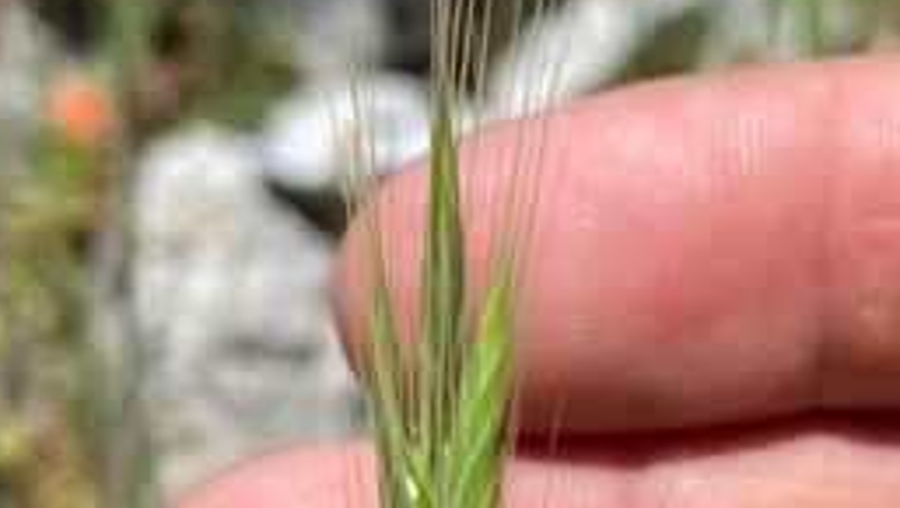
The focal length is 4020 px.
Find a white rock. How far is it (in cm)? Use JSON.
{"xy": [229, 310], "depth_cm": 72.1}
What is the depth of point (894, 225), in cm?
50.6
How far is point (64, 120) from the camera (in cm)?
74.0
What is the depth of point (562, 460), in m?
0.513
